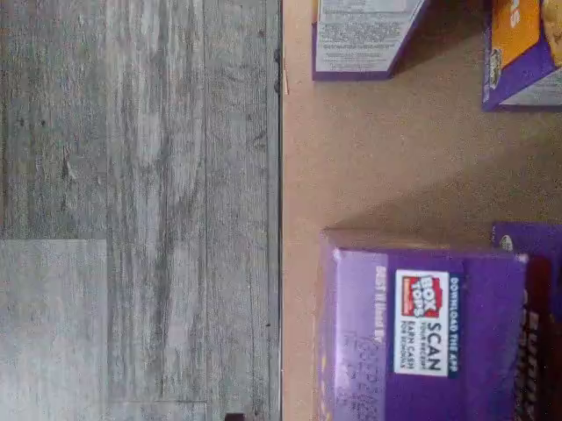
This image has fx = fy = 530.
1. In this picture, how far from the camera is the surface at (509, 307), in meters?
I'd say 0.13 m.
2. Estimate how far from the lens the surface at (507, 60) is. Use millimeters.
Depth: 282 mm.
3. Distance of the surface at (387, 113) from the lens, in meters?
0.33 m.
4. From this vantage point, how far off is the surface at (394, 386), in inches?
Depth: 5 in.
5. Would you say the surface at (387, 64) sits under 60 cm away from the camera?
Yes.
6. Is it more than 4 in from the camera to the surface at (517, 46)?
Yes.
